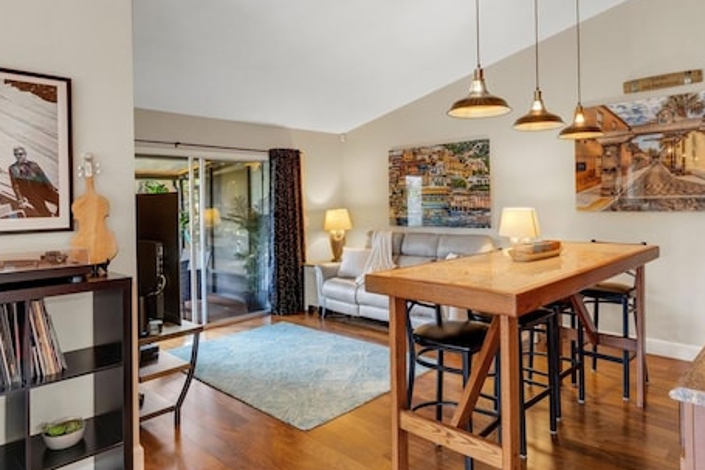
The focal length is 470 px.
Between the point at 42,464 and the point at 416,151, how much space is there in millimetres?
4544

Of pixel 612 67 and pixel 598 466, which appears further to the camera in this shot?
pixel 612 67

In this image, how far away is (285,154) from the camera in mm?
5802

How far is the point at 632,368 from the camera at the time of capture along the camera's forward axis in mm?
3709

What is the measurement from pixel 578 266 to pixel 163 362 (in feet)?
8.42

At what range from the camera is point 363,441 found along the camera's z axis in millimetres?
2864

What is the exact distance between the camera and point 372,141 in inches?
242

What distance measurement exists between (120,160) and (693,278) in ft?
13.9

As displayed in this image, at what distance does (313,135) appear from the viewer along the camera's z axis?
623 cm

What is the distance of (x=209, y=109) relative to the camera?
16.4ft

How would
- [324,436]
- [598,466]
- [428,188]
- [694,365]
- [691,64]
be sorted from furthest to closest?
1. [428,188]
2. [691,64]
3. [324,436]
4. [598,466]
5. [694,365]

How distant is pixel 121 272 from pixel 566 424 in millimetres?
2703

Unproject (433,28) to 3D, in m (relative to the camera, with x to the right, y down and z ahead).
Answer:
(0.72, -1.83, 4.04)

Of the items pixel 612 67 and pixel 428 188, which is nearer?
pixel 612 67

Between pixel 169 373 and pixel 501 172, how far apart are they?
358cm

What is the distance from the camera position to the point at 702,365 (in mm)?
1106

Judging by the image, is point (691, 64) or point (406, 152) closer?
point (691, 64)

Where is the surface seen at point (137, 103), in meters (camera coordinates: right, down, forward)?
(-2.07, -1.28, 4.58)

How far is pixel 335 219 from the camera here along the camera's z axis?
6.23m

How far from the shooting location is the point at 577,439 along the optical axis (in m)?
2.74

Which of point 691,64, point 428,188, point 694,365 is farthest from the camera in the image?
point 428,188

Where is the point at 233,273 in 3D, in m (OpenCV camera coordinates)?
(-1.45, 0.45, 5.91)

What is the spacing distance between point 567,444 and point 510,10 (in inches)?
129
